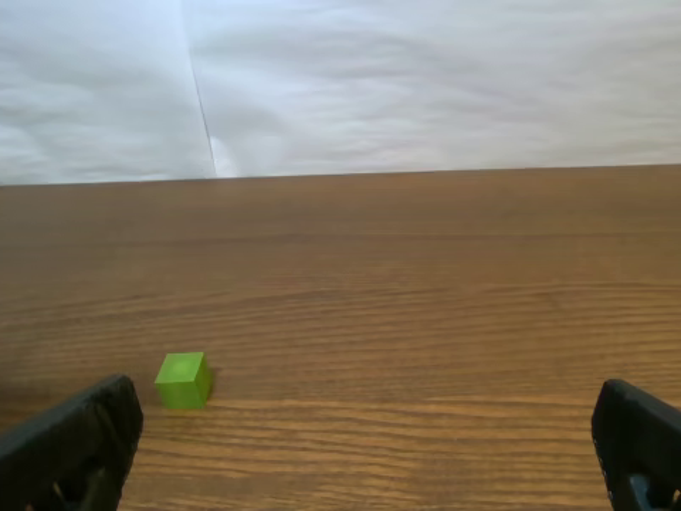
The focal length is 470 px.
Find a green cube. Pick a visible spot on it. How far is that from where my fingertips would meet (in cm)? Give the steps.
Where the fingertips would meet: pixel (365, 403), depth ≈ 9.9 cm
Green cube: pixel (185, 375), depth ≈ 30.9 cm
Ahead = object depth - fingertip depth = 30.9 - 9.9 = 21.0 cm
Right of the fingertips ≈ -12.0 cm
Down from the fingertips ≈ 4.6 cm
Total distance = √(ahead² + right² + down²) = √(21.0² + (-12.0)² + 4.6²) = 24.6 cm
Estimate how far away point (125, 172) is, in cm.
65.3
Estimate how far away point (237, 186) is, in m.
0.625
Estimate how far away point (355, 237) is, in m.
0.496
